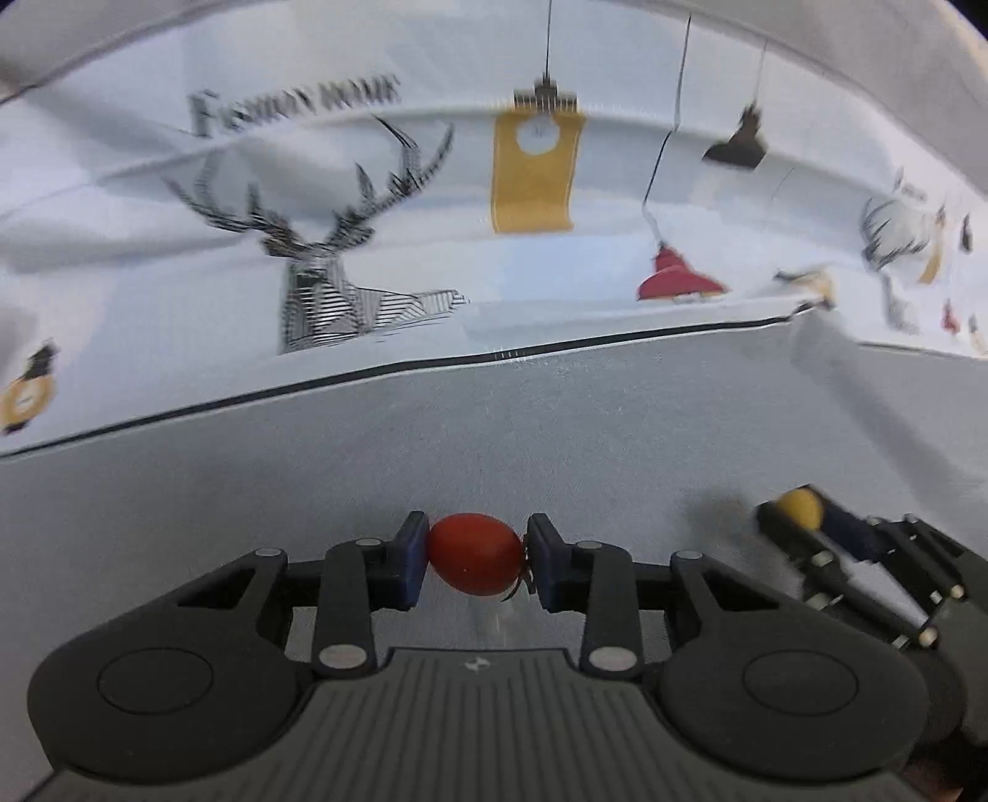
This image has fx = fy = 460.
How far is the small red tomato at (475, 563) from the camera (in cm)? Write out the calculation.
True span ≈ 2.5 cm
Edge pixels: (475, 513), (475, 595)
Span in pixels = 595 - 513 = 82 px
Depth = focal length × true span / span in pixels = 460 × 2.5 / 82 = 14.0 cm
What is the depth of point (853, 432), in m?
0.261
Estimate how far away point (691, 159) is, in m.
0.284
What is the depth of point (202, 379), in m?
0.227
